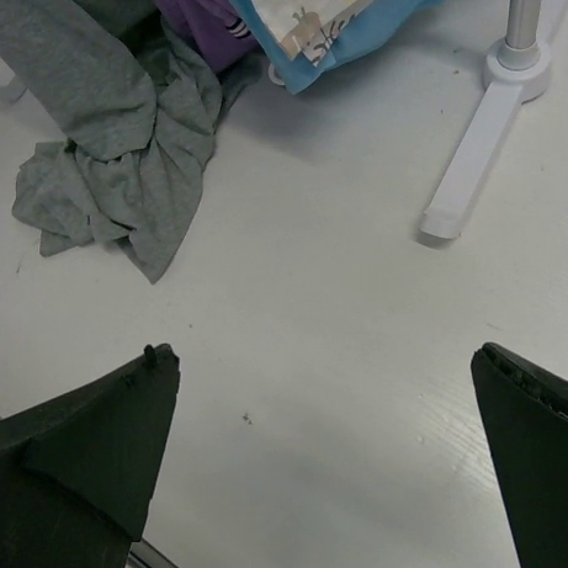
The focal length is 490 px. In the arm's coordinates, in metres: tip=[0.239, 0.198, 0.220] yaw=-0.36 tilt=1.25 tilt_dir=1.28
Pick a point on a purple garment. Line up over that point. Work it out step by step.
Purple garment: pixel (194, 4)
Spot straight below the gripper: (394, 428)
Offset right in the picture ≈ -0.117 m
Offset up in the picture ≈ 0.294 m
Picture right, in the arm's axes = (cos(yaw), sin(yaw)) = (cos(-0.36), sin(-0.36)) = (0.936, -0.352)
Picture up, in the arm's axes = (-sin(yaw), cos(yaw)) = (0.352, 0.936)
Move = offset right × picture right + offset up × picture up = -0.117 × (0.936, -0.352) + 0.294 × (0.352, 0.936) = (-0.006, 0.316) m
Target = tip + move = (0.239, 0.198) + (-0.006, 0.316) = (0.233, 0.514) m
Length of the move = √((-0.006)² + 0.316²) = 0.316 m
Lined up already (within 0.02 m)? 0.316 ≥ 0.02, so no
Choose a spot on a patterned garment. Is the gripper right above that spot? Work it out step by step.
Patterned garment: pixel (303, 12)
Spot straight below the gripper: (394, 428)
Offset right in the picture ≈ -0.028 m
Offset up in the picture ≈ 0.242 m
Picture right, in the arm's axes = (cos(yaw), sin(yaw)) = (cos(-0.36), sin(-0.36)) = (0.936, -0.352)
Picture up, in the arm's axes = (-sin(yaw), cos(yaw)) = (0.352, 0.936)
Move = offset right × picture right + offset up × picture up = -0.028 × (0.936, -0.352) + 0.242 × (0.352, 0.936) = (0.059, 0.236) m
Target = tip + move = (0.239, 0.198) + (0.059, 0.236) = (0.298, 0.434) m
Length of the move = √(0.059² + 0.236²) = 0.243 m
Lined up (within 0.02 m)? 0.243 ≥ 0.02, so no
